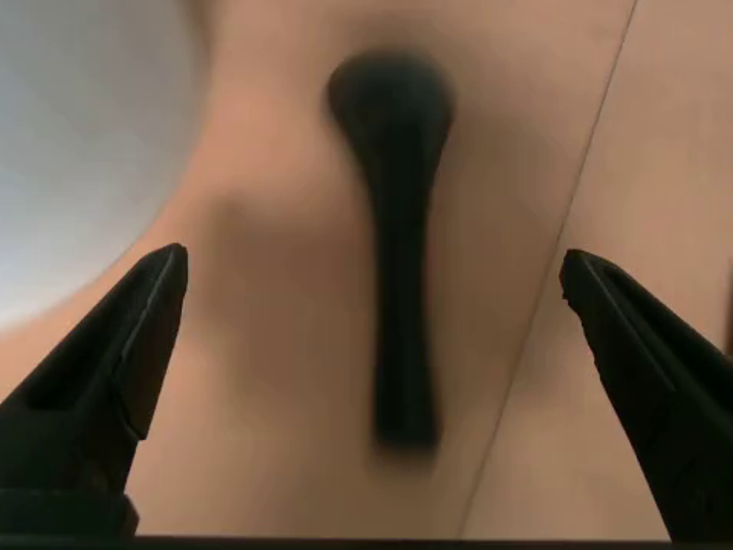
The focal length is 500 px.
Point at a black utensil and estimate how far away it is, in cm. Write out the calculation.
Position in the image: (399, 229)
Opposite edges: (382, 50), (437, 441)
Size in pixels = sqrt((437 - 382)^2 + (441 - 50)^2) = 395 px
Real size: about 15.7 cm
Depth = focal length * real size / size in pixels = 500 * 15.7 / 395 = 19.9 cm
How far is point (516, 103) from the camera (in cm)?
22.0
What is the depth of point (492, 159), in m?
0.21
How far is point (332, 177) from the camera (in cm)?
19.6
